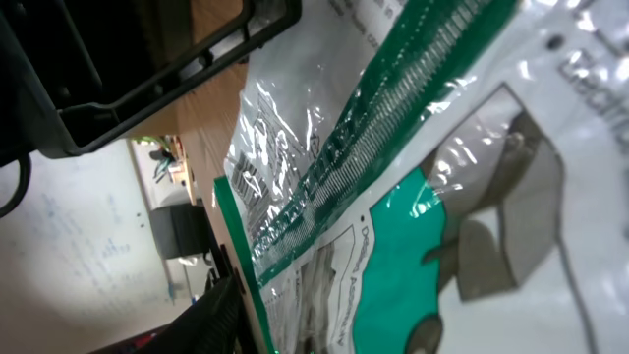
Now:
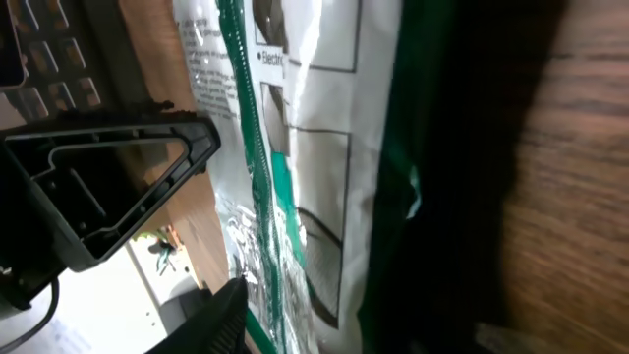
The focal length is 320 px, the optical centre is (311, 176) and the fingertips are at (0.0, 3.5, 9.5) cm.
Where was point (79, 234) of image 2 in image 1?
[56, 103]
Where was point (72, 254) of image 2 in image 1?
[43, 130]
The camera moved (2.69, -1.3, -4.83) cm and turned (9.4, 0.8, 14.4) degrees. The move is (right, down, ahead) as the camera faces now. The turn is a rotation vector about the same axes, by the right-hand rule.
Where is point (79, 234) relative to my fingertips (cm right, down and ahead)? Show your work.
Match in image 1: (56, 103)
Lens distortion: small
With the camera's turn undone = (56, 103) rotated by (-9.4, -0.8, -14.4) degrees = (47, 222)
Parallax in x = 47 - 79 = -32 px
Pixels from centre = 47 - 311 = -264 px
Depth = (focal length * move right - pixels from centre * move ahead) / parallax = (320 * 2.69 - (-264) * (-4.83)) / (-32) = (860.8 - 1275.12) / (-32) = -414.32 / (-32) = 12.9 cm
Right of the camera = (x - centre x) * depth / focal length = (79 - 311) * 12.9 / 320 = -9.4 cm
Down from the camera = (y - centre y) * depth / focal length = (234 - 176) * 12.9 / 320 = 2.3 cm
Offset = (right, down, depth) - fingertips = (-9.4, 2.3, 12.9) - (0.0, 3.5, 9.5) = (-9.4, -1.2, 3.4) cm
Between the fingers? no
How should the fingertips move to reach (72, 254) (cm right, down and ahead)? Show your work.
Match in image 1: (43, 130)
Lens distortion: small
With the camera's turn undone = (43, 130) rotated by (-9.4, -0.8, -14.4) degrees = (37, 252)
Parallax in x = 37 - 72 = -35 px
Pixels from centre = 37 - 311 = -274 px
Depth = (focal length * move right - pixels from centre * move ahead) / parallax = (320 * 2.69 - (-274) * (-4.83)) / (-35) = (860.8 - 1323.42) / (-35) = -462.62 / (-35) = 13.2 cm
Right of the camera = (x - centre x) * depth / focal length = (72 - 311) * 13.2 / 320 = -9.9 cm
Down from the camera = (y - centre y) * depth / focal length = (254 - 176) * 13.2 / 320 = 3.2 cm
Offset = (right, down, depth) - fingertips = (-9.9, 3.2, 13.2) - (0.0, 3.5, 9.5) = (-9.9, -0.3, 3.7) cm
Between the fingers? no
